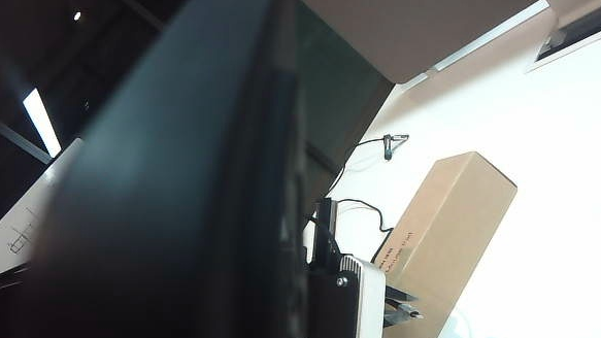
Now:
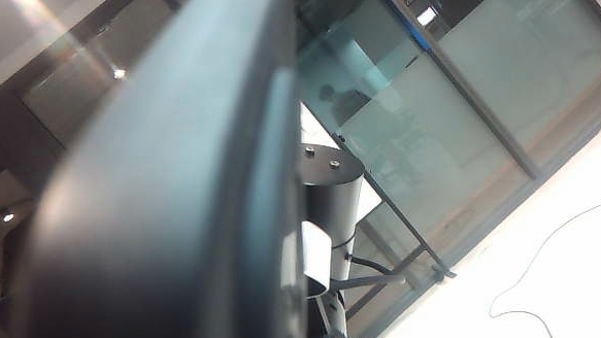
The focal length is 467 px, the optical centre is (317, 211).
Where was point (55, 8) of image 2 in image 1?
out of view
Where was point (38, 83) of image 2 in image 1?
out of view
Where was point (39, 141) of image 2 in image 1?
out of view
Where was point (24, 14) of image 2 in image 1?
out of view
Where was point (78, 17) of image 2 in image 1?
out of view
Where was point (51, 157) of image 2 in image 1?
out of view
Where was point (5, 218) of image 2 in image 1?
out of view
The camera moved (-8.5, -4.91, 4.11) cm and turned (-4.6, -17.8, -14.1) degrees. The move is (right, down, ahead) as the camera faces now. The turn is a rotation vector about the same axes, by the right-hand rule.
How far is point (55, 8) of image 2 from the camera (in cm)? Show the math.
Same point in image 1: out of view, so can't triangulate
Estimated depth ~ 216.2 cm
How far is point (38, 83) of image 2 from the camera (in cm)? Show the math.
Same point in image 1: out of view, so can't triangulate
Estimated depth ~ 219.3 cm
